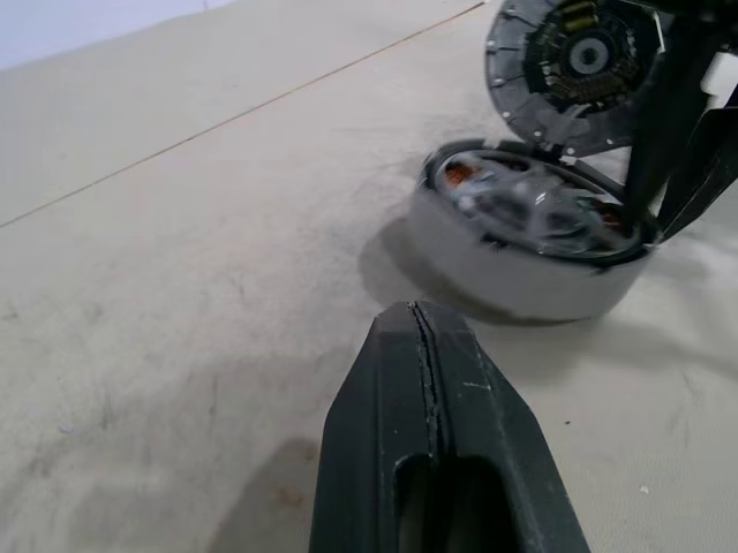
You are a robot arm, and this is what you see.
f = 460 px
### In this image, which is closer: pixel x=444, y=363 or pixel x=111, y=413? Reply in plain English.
Pixel x=444, y=363 is closer.

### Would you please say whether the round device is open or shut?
The round device is open.

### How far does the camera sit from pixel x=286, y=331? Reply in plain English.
16.2 cm, roughly.

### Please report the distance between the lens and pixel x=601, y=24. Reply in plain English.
I'd say 15.1 cm.

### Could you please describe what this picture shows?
A round device with its inner parts exposed sits on a pale, marked surface, with a dark gripper in the foreground and another dark, blurry object reaching in from the right.

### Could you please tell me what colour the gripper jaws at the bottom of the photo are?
The gripper jaws at the bottom are black.

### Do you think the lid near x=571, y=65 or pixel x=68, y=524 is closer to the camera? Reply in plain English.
Looks like pixel x=68, y=524.

